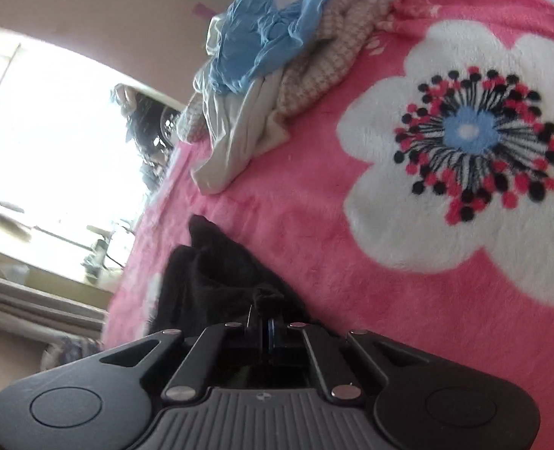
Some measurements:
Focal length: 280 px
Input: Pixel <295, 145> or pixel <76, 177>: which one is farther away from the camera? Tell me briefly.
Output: Looking at pixel <295, 145> and pixel <76, 177>, the one further back is pixel <76, 177>.
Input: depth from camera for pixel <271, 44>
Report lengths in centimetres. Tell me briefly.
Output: In this image, the depth of pixel <271, 44> is roughly 30.2 centimeters.
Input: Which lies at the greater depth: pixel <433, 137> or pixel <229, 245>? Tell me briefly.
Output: Between pixel <229, 245> and pixel <433, 137>, the one that lies farther from the camera is pixel <229, 245>.
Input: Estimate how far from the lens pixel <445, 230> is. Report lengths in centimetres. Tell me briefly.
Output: The distance from the camera to pixel <445, 230> is 14.7 centimeters.
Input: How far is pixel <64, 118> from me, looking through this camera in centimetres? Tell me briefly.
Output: Pixel <64, 118> appears at a camera distance of 189.3 centimeters.
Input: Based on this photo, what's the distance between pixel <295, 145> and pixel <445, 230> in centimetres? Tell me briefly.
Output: In the real scene, pixel <295, 145> and pixel <445, 230> are separated by 19.5 centimeters, point to point.
